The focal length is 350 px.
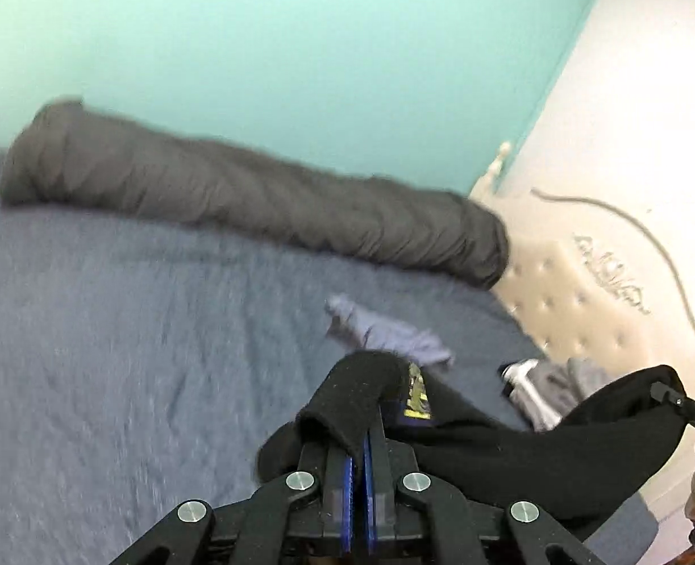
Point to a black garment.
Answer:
(514, 453)

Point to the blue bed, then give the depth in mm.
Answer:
[70,357], 424 mm

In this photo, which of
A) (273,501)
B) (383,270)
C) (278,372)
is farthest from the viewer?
(383,270)

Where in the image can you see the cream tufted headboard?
(582, 294)

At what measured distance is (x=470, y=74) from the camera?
111.9cm

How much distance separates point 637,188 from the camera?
837mm

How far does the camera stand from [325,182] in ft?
3.524

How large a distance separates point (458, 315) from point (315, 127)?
0.790 meters

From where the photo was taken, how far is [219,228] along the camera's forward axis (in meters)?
0.903

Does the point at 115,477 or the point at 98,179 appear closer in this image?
the point at 115,477

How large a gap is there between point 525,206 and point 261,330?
109.6 cm

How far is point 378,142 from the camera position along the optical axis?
1214 mm

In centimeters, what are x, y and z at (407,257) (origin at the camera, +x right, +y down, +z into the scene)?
(19.9, -8.5, 115.6)

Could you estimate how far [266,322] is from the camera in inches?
28.11

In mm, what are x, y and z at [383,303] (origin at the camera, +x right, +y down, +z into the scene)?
(99, 58, 967)

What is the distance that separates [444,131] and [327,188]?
1.850ft

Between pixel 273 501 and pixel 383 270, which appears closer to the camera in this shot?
pixel 273 501

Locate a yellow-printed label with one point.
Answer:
(417,397)

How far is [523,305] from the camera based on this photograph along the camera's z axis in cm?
116.5

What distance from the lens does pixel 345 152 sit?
3.944ft

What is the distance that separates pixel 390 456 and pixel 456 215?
1224 millimetres

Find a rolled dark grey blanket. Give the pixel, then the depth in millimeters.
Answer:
[252, 203], 920 millimeters
